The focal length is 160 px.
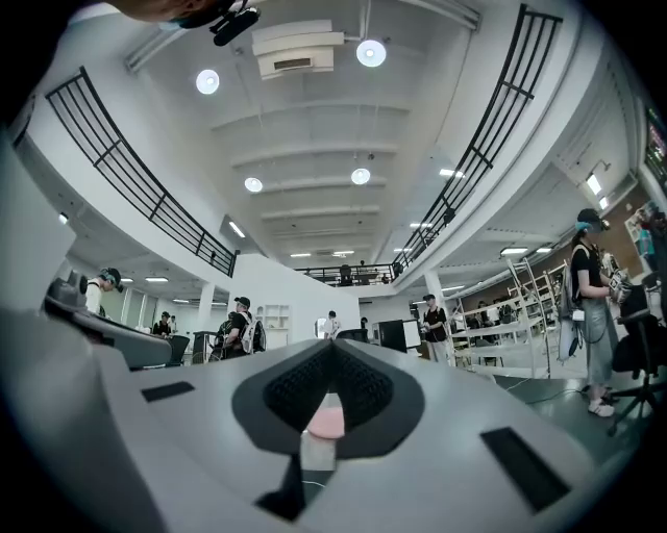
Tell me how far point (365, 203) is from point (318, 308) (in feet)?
13.866

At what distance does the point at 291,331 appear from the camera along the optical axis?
12.195 feet

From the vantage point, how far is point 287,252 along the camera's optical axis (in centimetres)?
689.0

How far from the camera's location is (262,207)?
5479 millimetres

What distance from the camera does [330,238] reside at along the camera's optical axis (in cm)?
712.0

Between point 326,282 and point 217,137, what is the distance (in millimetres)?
5935

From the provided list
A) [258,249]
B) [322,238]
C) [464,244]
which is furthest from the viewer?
[322,238]

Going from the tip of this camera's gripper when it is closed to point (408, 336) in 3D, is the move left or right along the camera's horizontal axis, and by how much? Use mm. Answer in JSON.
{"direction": "right", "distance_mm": 1003}

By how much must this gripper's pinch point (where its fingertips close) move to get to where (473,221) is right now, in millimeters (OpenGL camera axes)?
(2366, 736, -1975)

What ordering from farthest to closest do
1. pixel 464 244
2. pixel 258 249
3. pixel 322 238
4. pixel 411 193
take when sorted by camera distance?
1. pixel 322 238
2. pixel 258 249
3. pixel 411 193
4. pixel 464 244

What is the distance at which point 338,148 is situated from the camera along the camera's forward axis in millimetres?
3910

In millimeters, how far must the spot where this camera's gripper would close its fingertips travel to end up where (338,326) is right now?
3952

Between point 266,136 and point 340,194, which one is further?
point 340,194

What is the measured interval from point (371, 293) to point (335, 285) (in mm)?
1364

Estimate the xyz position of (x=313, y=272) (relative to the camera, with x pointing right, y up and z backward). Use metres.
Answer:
(-0.791, -0.409, -6.015)

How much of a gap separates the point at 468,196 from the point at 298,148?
14.456 ft

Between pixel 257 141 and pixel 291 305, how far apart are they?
4.691m

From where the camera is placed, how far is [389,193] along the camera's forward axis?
5.147 metres

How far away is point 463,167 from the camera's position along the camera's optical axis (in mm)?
2291

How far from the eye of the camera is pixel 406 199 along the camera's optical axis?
4.366 meters

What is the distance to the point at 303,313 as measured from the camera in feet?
12.905

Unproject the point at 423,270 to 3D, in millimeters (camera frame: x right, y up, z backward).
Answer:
(2373, -224, -3804)

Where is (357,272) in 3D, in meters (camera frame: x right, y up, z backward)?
(0.940, -0.408, -5.985)

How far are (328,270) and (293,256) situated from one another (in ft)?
6.554

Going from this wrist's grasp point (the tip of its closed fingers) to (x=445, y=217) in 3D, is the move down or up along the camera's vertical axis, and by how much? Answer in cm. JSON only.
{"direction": "up", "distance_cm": 112.1}

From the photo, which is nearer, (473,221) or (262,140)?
(473,221)
